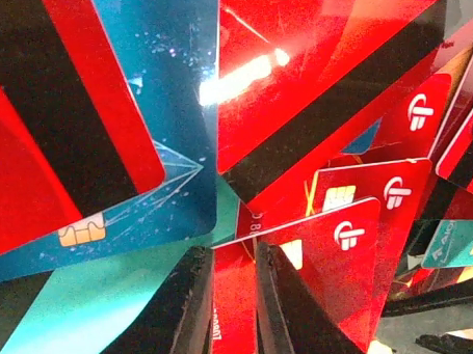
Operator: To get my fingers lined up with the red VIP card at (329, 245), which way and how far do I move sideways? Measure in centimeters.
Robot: 2.6 centimetres right
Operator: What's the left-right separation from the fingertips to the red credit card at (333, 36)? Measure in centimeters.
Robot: 2.0 centimetres right
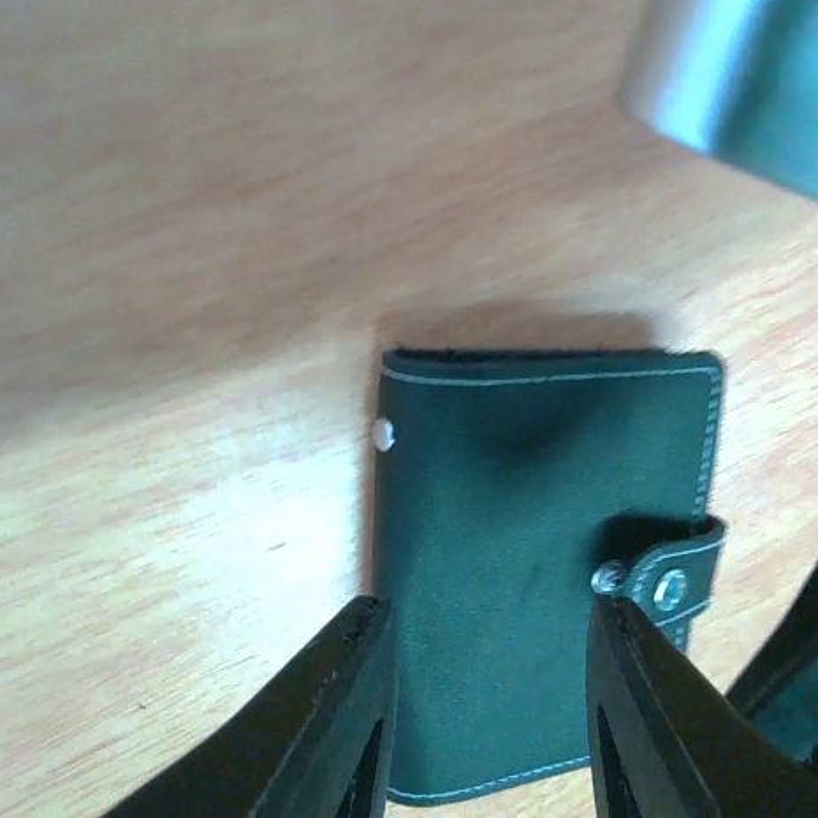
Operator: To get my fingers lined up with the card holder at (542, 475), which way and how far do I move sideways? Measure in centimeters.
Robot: 1.0 centimetres right
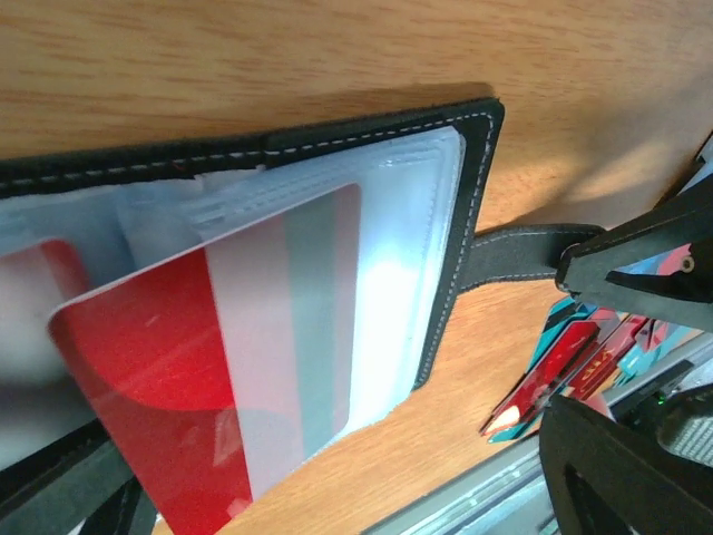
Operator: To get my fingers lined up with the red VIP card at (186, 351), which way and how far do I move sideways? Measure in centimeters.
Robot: 2.9 centimetres left
